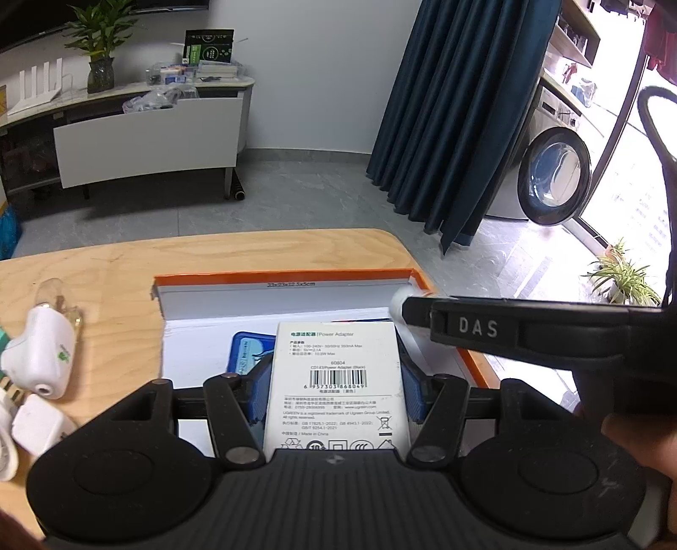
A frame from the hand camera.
Given the power adapter box seen at <336, 380> and point <530, 122>, the farther one from the lens is point <530, 122>.
The camera is separated from the orange-rimmed tray seen at <280, 276> by 249 mm.
Comparing point <155, 131> with point <466, 209>, the nearer to the camera is point <155, 131>.
In terms of distance to the camera, between point <433, 46> and point <511, 236> the larger belongs to point <511, 236>.
